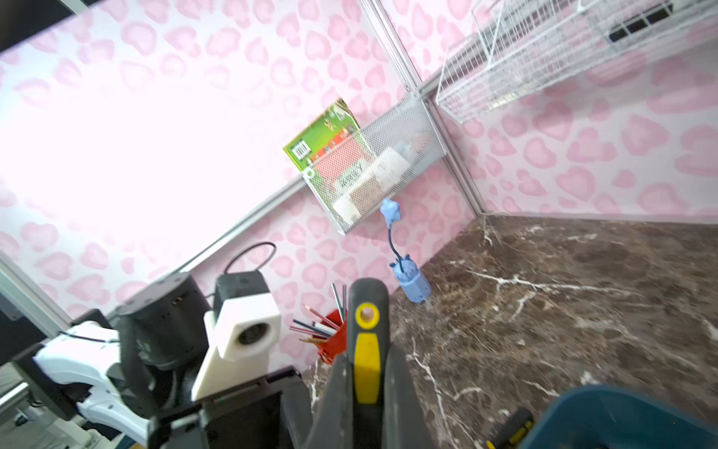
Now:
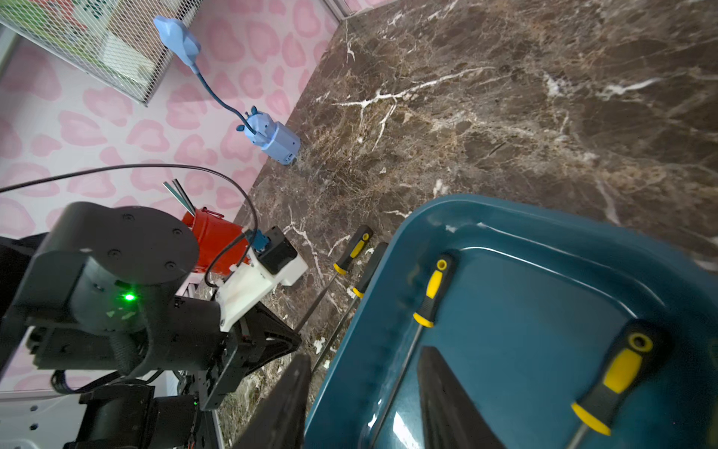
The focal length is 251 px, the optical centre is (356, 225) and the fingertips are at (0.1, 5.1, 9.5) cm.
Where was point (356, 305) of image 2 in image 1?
out of view
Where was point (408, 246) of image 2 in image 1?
[565, 420]
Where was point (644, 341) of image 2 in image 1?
out of view
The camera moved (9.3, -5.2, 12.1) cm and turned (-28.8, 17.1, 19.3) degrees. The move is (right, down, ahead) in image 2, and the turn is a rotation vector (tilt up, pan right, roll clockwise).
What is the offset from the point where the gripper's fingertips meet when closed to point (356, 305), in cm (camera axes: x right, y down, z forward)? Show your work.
Same point in image 1: out of view, so can't triangulate
Estimated depth ≈ 28.4 cm
Right of the camera ≈ 0.0 cm
Down from the camera ≈ 8.4 cm
From the fingertips = (right, down, depth) - fingertips = (0.0, 8.4, 28.4) - (0.1, 5.1, 9.5) = (-0.1, 3.3, 18.9) cm
Would the fingertips close on that exact spot? no
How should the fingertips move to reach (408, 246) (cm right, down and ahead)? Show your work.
Same point in image 1: (565, 420)
Lens distortion: small
With the camera's turn undone = (565, 420) rotated by (28.8, -17.1, -19.3) degrees = (460, 208)
Parallax in x = 460 - 408 = 52 px
Pixels from centre = 460 - 356 = 104 px
Depth = (focal length * move right - pixels from centre * move ahead) / parallax = (251 * 9.3 - 104 * 12.1) / 52 = (2334.3 - 1258.4) / 52 = 1075.9 / 52 = 20.7 cm
Right of the camera = (x - centre x) * depth / focal length = (408 - 356) * 20.7 / 251 = 4.3 cm
Down from the camera = (y - centre y) * depth / focal length = (246 - 225) * 20.7 / 251 = 1.7 cm
From the fingertips = (right, down, depth) - fingertips = (4.3, 1.7, 20.7) - (0.1, 5.1, 9.5) = (4.2, -3.4, 11.2) cm
Would the fingertips close on that exact spot? no
